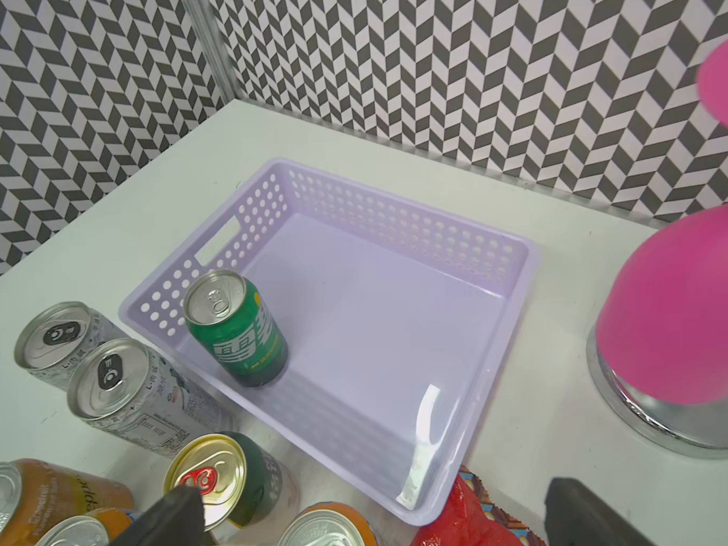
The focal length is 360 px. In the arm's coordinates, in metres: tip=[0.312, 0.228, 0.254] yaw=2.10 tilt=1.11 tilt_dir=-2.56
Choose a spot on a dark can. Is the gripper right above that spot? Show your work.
Dark can: pixel (245, 485)
Going straight down, the gripper lands at: (379, 538)
Gap right in the picture ≈ -0.083 m
Gap up in the picture ≈ 0.025 m
Picture right, in the arm's axes = (cos(yaw), sin(yaw)) = (cos(2.10), sin(2.10)) = (-0.505, 0.863)
Picture up, in the arm's axes = (-sin(yaw), cos(yaw)) = (-0.863, -0.505)
Move = gap right × picture right + gap up × picture up = -0.083 × (-0.505, 0.863) + 0.025 × (-0.863, -0.505) = (0.020, -0.084) m
Goal = tip + move = (0.312, 0.228) + (0.020, -0.084) = (0.332, 0.144) m
Distance to move = √(0.020² + (-0.084)²) = 0.086 m
Lined up (within 0.02 m)? 0.086 ≥ 0.02, so no
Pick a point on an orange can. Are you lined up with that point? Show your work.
Orange can: pixel (4, 507)
Going straight down, the gripper lands at: (379, 538)
Gap right in the picture ≈ -0.237 m
Gap up in the picture ≈ 0.013 m
Picture right, in the arm's axes = (cos(yaw), sin(yaw)) = (cos(2.10), sin(2.10)) = (-0.505, 0.863)
Picture up, in the arm's axes = (-sin(yaw), cos(yaw)) = (-0.863, -0.505)
Move = gap right × picture right + gap up × picture up = -0.237 × (-0.505, 0.863) + 0.013 × (-0.863, -0.505) = (0.108, -0.211) m
Goal = tip + move = (0.312, 0.228) + (0.108, -0.211) = (0.420, 0.017) m
Distance to move = √(0.108² + (-0.211)²) = 0.237 m
Lined up (within 0.02 m)? 0.237 ≥ 0.02, so no
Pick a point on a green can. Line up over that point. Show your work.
Green can: pixel (231, 323)
Going straight down, the gripper lands at: (379, 538)
Gap right in the picture ≈ -0.116 m
Gap up in the picture ≈ 0.137 m
Picture right, in the arm's axes = (cos(yaw), sin(yaw)) = (cos(2.10), sin(2.10)) = (-0.505, 0.863)
Picture up, in the arm's axes = (-sin(yaw), cos(yaw)) = (-0.863, -0.505)
Move = gap right × picture right + gap up × picture up = -0.116 × (-0.505, 0.863) + 0.137 × (-0.863, -0.505) = (-0.060, -0.169) m
Goal = tip + move = (0.312, 0.228) + (-0.060, -0.169) = (0.252, 0.059) m
Distance to move = √((-0.060)² + (-0.169)²) = 0.179 m
Lined up already (within 0.02 m)? 0.179 ≥ 0.02, so no
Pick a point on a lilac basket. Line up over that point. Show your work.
Lilac basket: pixel (394, 286)
Going straight down, the gripper lands at: (379, 538)
Gap right in the picture ≈ 0.025 m
Gap up in the picture ≈ 0.235 m
Picture right, in the arm's axes = (cos(yaw), sin(yaw)) = (cos(2.10), sin(2.10)) = (-0.505, 0.863)
Picture up, in the arm's axes = (-sin(yaw), cos(yaw)) = (-0.863, -0.505)
Move = gap right × picture right + gap up × picture up = 0.025 × (-0.505, 0.863) + 0.235 × (-0.863, -0.505) = (-0.215, -0.097) m
Goal = tip + move = (0.312, 0.228) + (-0.215, -0.097) = (0.097, 0.131) m
Distance to move = √((-0.215)² + (-0.097)²) = 0.236 m
Lined up already (within 0.02 m)? 0.236 ≥ 0.02, so no
